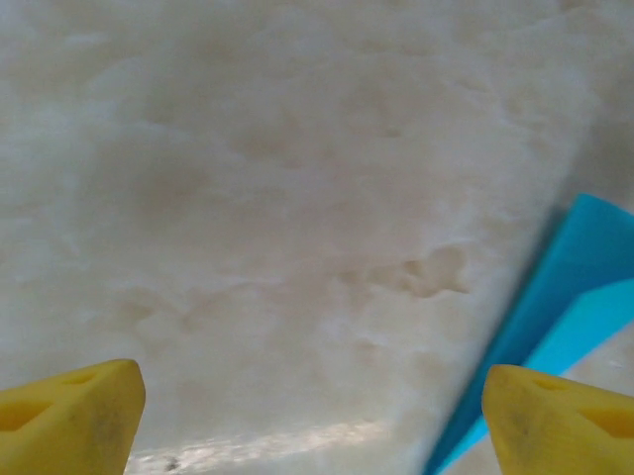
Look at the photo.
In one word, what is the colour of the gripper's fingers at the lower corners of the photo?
Yellow
the depth at the plane at 580,288? Use m. No need to be exact.
Around 0.21 metres.
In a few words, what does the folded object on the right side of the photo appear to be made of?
Paper or thin card
Range to the spot at pixel 411,314? Use m. No need to be exact.
Approximately 0.20 metres.
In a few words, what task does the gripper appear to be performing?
Approaching or handling a folded blue item
